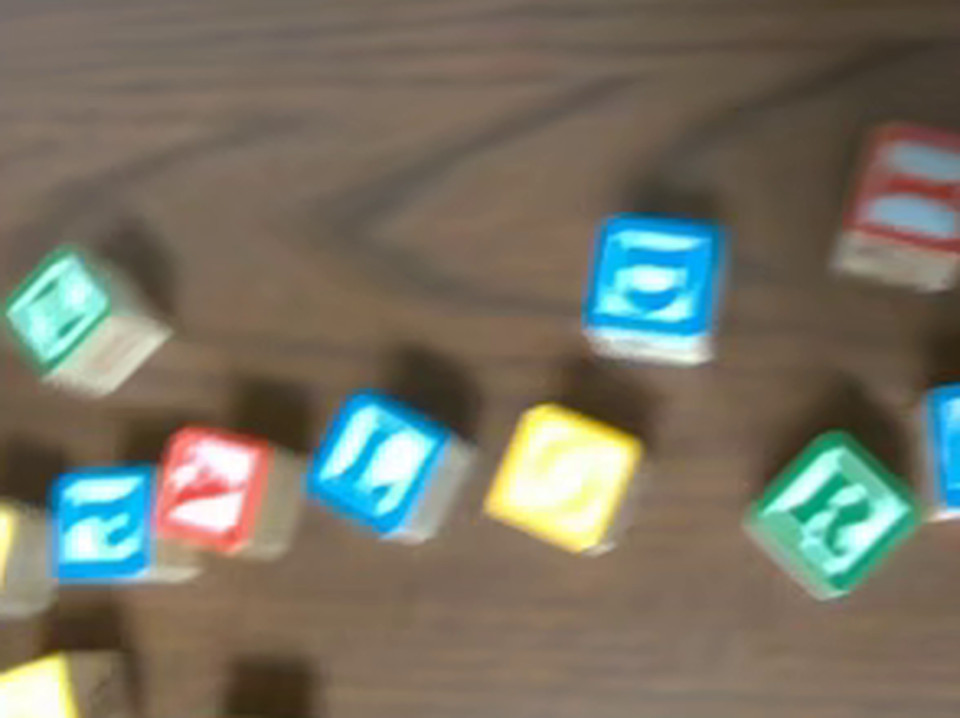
Set the gripper width for the yellow cube at pixel column 569, row 468: how wide is it? Use cm. Answer: 3.2
Measure the width of the green cube at pixel column 831, row 520 from the image. Use cm. Answer: 3.4
Tell me how far into the scene the yellow cube at pixel column 569, row 468 sits, measured from the camera. Use cm. Answer: 27.1
